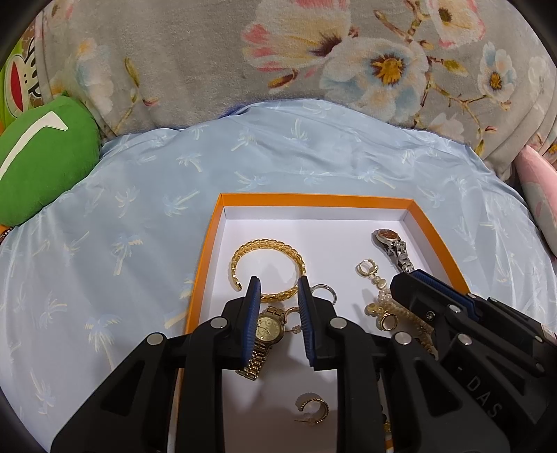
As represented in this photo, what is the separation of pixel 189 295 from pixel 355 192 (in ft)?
0.726

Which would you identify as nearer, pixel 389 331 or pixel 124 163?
pixel 389 331

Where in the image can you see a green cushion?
(38, 174)

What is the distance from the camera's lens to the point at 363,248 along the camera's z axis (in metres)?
0.190

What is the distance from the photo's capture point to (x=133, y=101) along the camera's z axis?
0.302m

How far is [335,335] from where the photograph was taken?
7.1 centimetres

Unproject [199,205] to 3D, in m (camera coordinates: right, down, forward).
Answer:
(-0.087, -0.022, 0.224)

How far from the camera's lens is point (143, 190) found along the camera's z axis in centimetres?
23.2

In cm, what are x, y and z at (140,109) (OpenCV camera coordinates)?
(-28.2, -23.8, 32.1)

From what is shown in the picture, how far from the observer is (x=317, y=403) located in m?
0.094

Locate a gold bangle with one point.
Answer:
(268,244)

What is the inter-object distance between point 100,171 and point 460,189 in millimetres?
607

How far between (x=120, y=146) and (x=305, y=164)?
0.361 meters

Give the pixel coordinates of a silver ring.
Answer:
[324, 291]

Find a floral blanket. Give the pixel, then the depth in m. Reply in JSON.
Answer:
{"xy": [313, 70], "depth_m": 0.298}

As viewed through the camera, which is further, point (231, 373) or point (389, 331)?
point (389, 331)

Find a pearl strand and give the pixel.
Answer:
[400,310]

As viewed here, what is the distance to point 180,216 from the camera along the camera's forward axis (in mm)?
210

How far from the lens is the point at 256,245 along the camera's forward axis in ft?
0.602

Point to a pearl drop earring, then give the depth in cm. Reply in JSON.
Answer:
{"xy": [369, 270], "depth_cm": 17.0}

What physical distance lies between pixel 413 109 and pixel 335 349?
0.477 meters

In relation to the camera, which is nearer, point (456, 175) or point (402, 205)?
point (402, 205)

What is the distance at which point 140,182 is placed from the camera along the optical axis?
24.1cm
